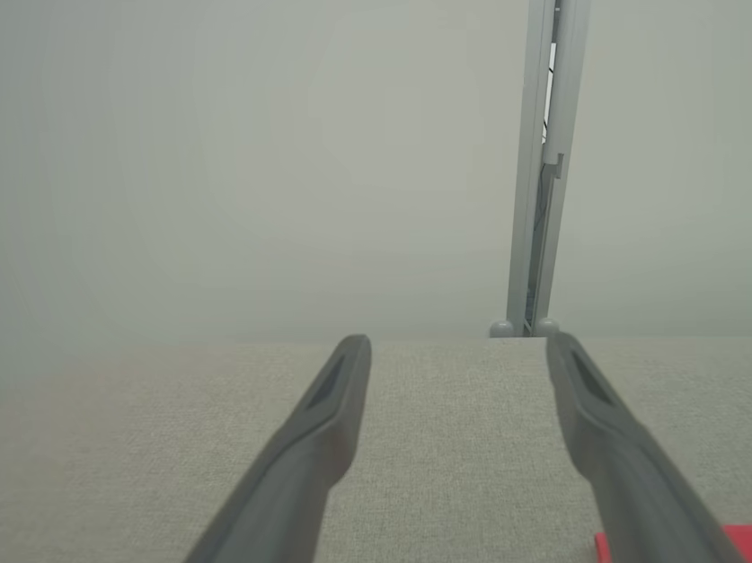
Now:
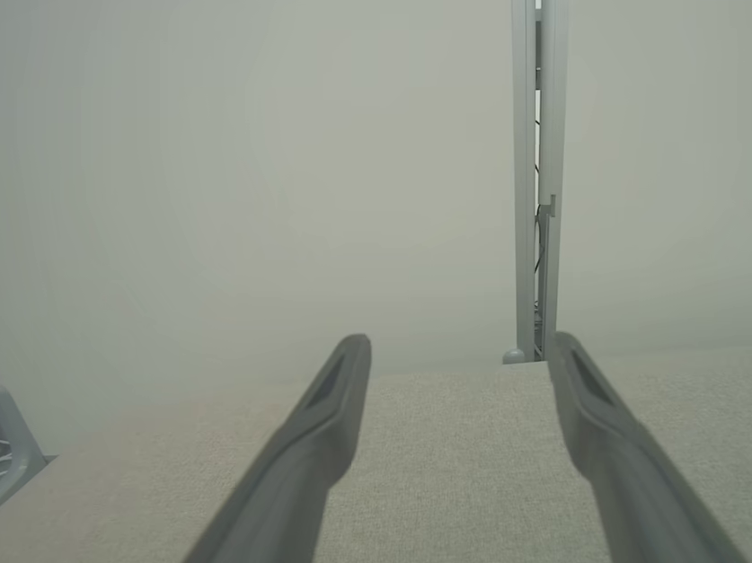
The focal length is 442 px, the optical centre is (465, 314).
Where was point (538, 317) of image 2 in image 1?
[532, 287]
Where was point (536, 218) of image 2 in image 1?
[540, 174]
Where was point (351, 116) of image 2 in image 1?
[338, 40]
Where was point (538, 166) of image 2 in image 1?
[547, 122]
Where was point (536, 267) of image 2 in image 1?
[535, 227]
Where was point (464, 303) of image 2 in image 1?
[453, 267]
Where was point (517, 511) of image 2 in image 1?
[506, 519]
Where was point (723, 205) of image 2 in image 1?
[741, 181]
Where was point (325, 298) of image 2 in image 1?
[299, 250]
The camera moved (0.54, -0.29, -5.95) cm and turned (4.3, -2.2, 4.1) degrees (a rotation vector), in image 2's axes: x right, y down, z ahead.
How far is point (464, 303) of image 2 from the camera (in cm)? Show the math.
Same point in image 1: (453, 267)
Lens distortion: small
Without the rotation = (453, 267) rotated by (-4.3, 2.2, -4.1) degrees = (468, 301)
Disparity in x = 468 - 464 = 4 px, too small to triangulate
Depth by eye ≈ 74.5 cm
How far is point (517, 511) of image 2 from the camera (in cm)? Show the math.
Same point in image 1: (506, 519)
Lens distortion: small
Without the rotation = (506, 519) rotated by (-4.3, 2.2, -4.1) degrees = (542, 558)
Disparity in y = 558 - 511 = 47 px
Pixels from centre = 558 - 314 = 244 px
Depth = (focal length * move down - pixels from centre * move ahead) / disparity = (442 * (-0.29) - 244 * (-5.95)) / 47 = (-128.18 - (-1451.8)) / 47 = 1323.62 / 47 = 28.2 cm
